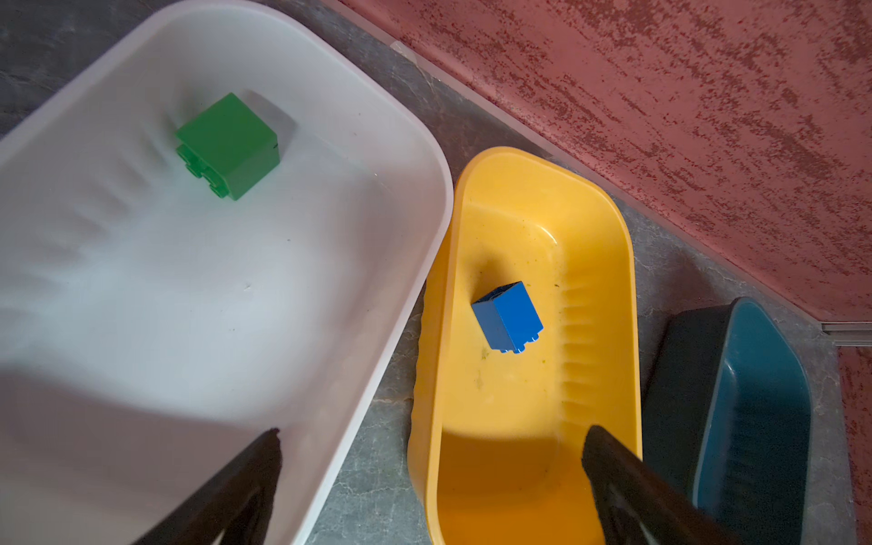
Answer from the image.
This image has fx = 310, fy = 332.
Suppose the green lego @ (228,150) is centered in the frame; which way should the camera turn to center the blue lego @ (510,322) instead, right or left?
right

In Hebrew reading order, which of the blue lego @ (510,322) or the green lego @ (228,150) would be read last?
the green lego

